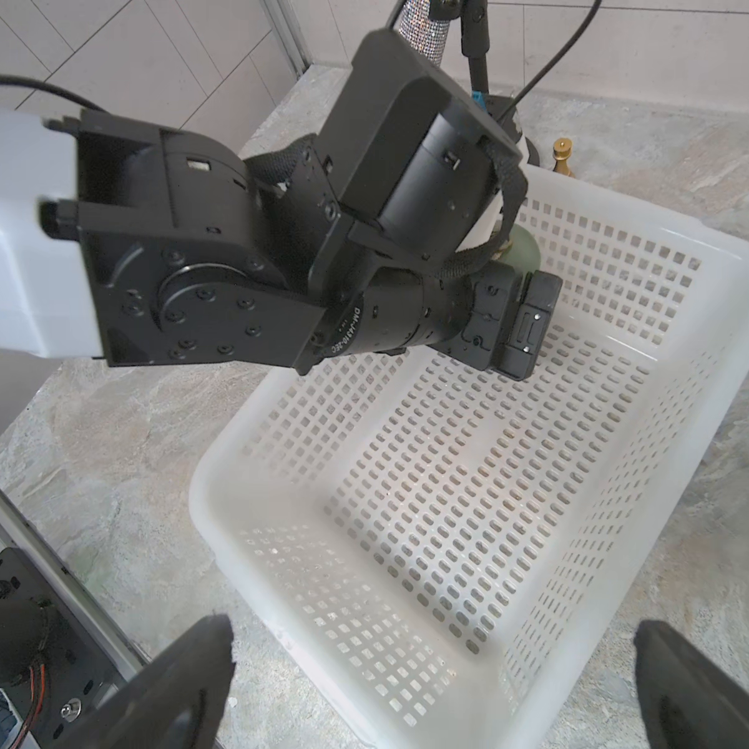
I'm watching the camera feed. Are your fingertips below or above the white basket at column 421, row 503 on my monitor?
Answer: below
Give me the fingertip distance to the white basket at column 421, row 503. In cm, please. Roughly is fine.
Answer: 27
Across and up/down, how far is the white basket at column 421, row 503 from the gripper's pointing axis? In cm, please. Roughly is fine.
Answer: left: 1, down: 15
